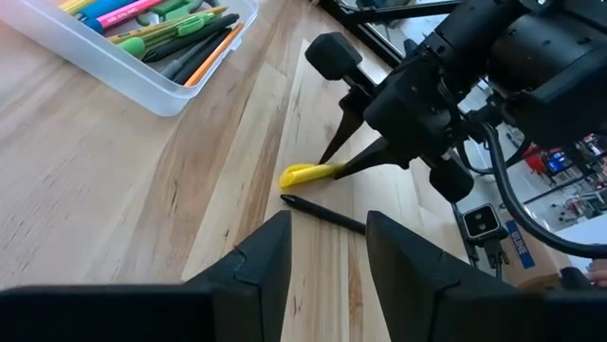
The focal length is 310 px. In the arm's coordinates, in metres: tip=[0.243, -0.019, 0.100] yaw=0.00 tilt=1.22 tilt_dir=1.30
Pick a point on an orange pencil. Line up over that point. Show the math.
Orange pencil: pixel (224, 44)
Spot straight below the gripper: (209, 320)
Error right in the image ≈ -0.055 m (measured in the arm's xy plane; from this camera angle, the point appears right of the landing spot)
Error up in the image ≈ 0.241 m
Image right, in the arm's axes = (cos(yaw), sin(yaw)) = (cos(0.00), sin(0.00)) = (1.000, 0.000)
Image up, in the arm's axes = (-sin(yaw), cos(yaw)) = (0.000, 1.000)
Move = error right * image right + error up * image up = -0.055 * (1.000, 0.000) + 0.241 * (0.000, 1.000) = (-0.055, 0.241) m
Goal = tip + move = (0.243, -0.019) + (-0.055, 0.241) = (0.188, 0.222) m
Distance to move = sqrt((-0.055)^2 + 0.241^2) = 0.247 m
Lined up to begin with (within 0.02 m)? 0.247 >= 0.02, so no
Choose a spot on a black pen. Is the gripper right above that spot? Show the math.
Black pen: pixel (296, 202)
Spot straight below the gripper: (209, 320)
Error right in the image ≈ 0.051 m
Error up in the image ≈ 0.106 m
Image right, in the arm's axes = (cos(yaw), sin(yaw)) = (cos(0.00), sin(0.00)) = (1.000, 0.000)
Image up, in the arm's axes = (-sin(yaw), cos(yaw)) = (0.000, 1.000)
Move = error right * image right + error up * image up = 0.051 * (1.000, 0.000) + 0.106 * (0.000, 1.000) = (0.051, 0.106) m
Goal = tip + move = (0.243, -0.019) + (0.051, 0.106) = (0.294, 0.087) m
Distance to move = sqrt(0.051^2 + 0.106^2) = 0.118 m
Lined up (within 0.02 m)? 0.118 >= 0.02, so no
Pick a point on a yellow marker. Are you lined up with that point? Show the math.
Yellow marker: pixel (302, 172)
Spot straight below the gripper: (209, 320)
Error right in the image ≈ 0.052 m
Error up in the image ≈ 0.138 m
Image right, in the arm's axes = (cos(yaw), sin(yaw)) = (cos(0.00), sin(0.00)) = (1.000, 0.000)
Image up, in the arm's axes = (-sin(yaw), cos(yaw)) = (0.000, 1.000)
Move = error right * image right + error up * image up = 0.052 * (1.000, 0.000) + 0.138 * (0.000, 1.000) = (0.052, 0.138) m
Goal = tip + move = (0.243, -0.019) + (0.052, 0.138) = (0.295, 0.119) m
Distance to move = sqrt(0.052^2 + 0.138^2) = 0.147 m
Lined up (within 0.02 m)? 0.147 >= 0.02, so no
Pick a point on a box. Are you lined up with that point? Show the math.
Box: pixel (34, 15)
Spot straight below the gripper: (209, 320)
Error right in the image ≈ -0.158 m
Error up in the image ≈ 0.133 m
Image right, in the arm's axes = (cos(yaw), sin(yaw)) = (cos(0.00), sin(0.00)) = (1.000, 0.000)
Image up, in the arm's axes = (-sin(yaw), cos(yaw)) = (0.000, 1.000)
Move = error right * image right + error up * image up = -0.158 * (1.000, 0.000) + 0.133 * (0.000, 1.000) = (-0.158, 0.133) m
Goal = tip + move = (0.243, -0.019) + (-0.158, 0.133) = (0.085, 0.114) m
Distance to move = sqrt((-0.158)^2 + 0.133^2) = 0.207 m
Lined up (within 0.02 m)? 0.207 >= 0.02, so no
